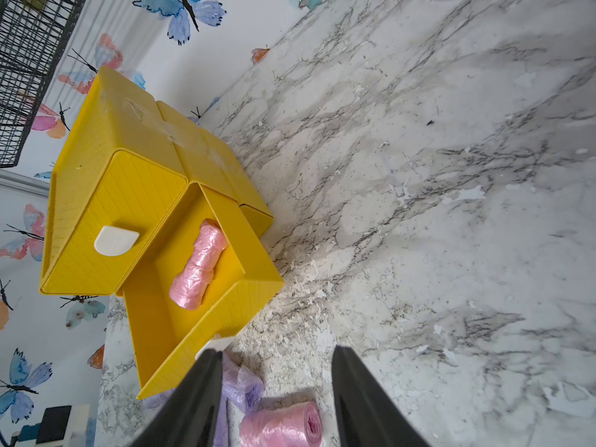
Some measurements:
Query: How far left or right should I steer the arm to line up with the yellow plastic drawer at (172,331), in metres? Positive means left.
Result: 0.128
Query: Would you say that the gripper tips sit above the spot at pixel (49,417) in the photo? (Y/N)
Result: Y.
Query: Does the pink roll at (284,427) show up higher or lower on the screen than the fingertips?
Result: Lower.
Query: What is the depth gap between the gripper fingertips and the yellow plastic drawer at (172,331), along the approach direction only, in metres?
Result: 0.167
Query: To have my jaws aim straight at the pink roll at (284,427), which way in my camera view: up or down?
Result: down
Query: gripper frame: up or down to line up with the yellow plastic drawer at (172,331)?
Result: down
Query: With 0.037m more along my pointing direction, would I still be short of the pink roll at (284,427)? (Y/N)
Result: Y.
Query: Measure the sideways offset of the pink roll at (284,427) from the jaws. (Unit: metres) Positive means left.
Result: -0.014
